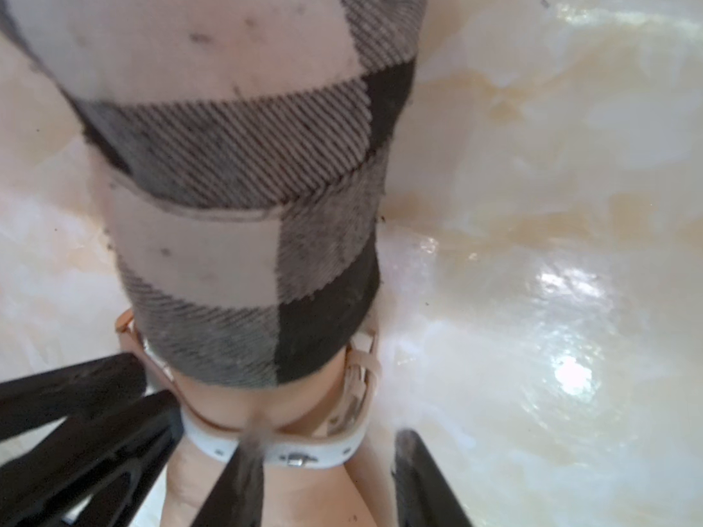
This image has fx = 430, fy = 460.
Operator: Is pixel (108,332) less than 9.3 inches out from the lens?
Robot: yes
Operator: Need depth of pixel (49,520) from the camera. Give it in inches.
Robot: approx. 3.0 inches
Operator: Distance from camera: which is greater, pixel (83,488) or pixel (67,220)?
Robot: pixel (67,220)
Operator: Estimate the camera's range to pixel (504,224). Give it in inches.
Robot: approx. 4.1 inches
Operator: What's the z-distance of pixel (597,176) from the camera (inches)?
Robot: approx. 3.7 inches
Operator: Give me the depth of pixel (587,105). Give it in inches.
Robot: approx. 3.4 inches
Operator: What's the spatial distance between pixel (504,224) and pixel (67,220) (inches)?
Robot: approx. 5.3 inches
